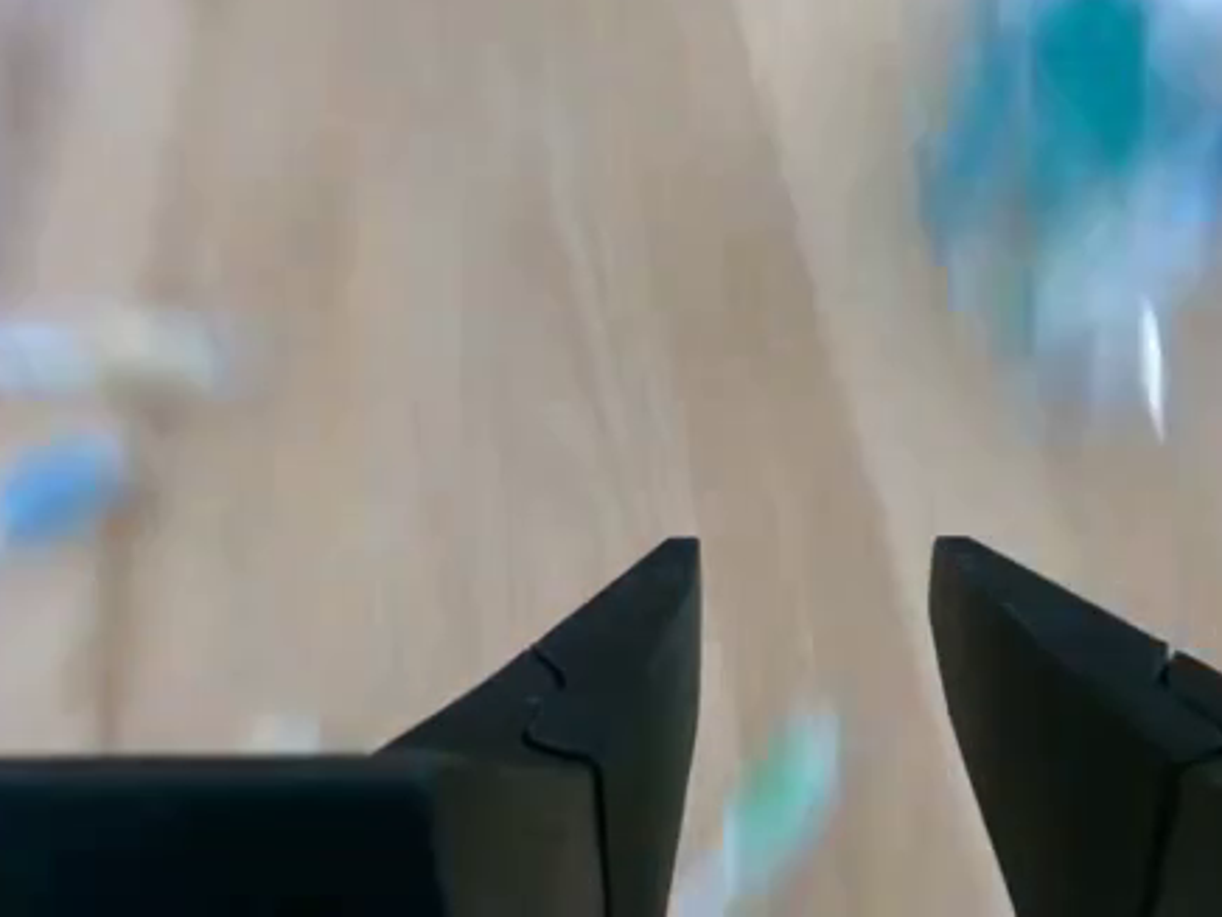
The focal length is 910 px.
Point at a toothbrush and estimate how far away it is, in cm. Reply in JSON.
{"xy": [774, 817], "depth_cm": 20.5}
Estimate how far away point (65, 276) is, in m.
0.27
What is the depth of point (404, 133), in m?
0.31
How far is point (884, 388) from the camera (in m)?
0.27
